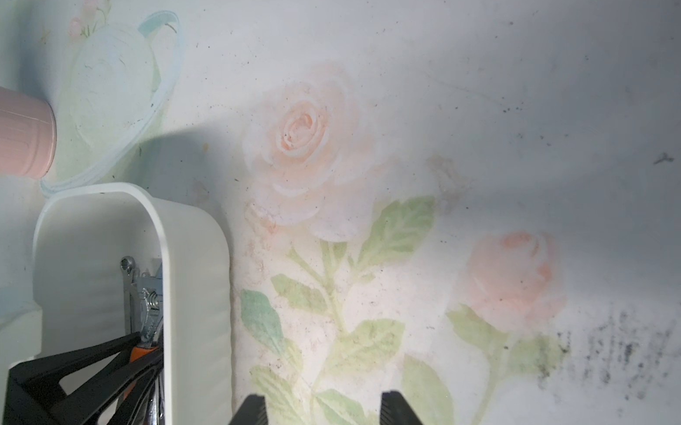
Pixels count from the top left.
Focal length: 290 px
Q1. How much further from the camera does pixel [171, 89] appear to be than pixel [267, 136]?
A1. 4.2 centimeters

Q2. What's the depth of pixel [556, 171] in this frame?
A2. 15.4 centimeters

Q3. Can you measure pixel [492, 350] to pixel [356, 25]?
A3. 19.5 centimeters

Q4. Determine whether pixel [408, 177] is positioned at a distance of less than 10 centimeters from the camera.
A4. no

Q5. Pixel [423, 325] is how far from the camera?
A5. 17.0 centimeters

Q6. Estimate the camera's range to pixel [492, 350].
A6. 15.8 centimeters

